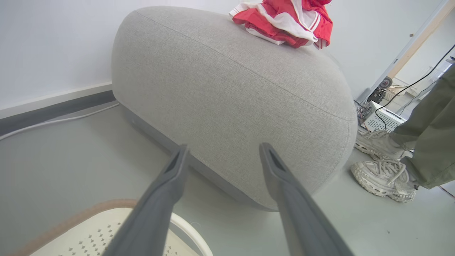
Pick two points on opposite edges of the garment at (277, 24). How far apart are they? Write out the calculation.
Real span ≈ 19.5 cm
Endpoints: (244, 24), (332, 24)
Apparent span = 332 - 244 = 88 px
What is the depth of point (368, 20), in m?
1.15
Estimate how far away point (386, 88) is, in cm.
171.6
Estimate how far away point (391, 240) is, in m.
0.55
